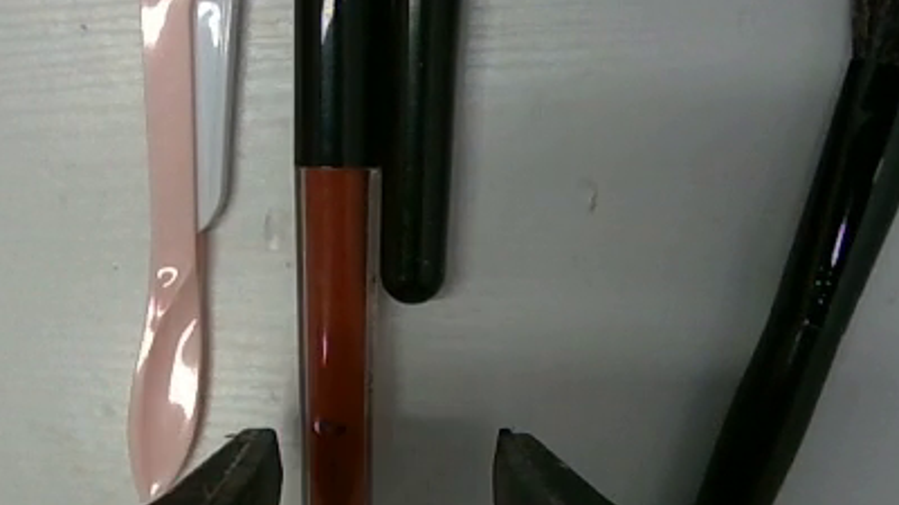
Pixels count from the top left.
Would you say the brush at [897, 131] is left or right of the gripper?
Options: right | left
right
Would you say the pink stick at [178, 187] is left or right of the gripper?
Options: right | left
left
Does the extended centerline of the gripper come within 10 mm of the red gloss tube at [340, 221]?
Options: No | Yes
No
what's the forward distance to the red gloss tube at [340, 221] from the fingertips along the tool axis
2.6 cm.
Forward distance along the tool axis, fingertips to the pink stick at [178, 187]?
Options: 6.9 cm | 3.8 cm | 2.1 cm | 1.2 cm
3.8 cm
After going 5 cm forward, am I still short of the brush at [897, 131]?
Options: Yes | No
No
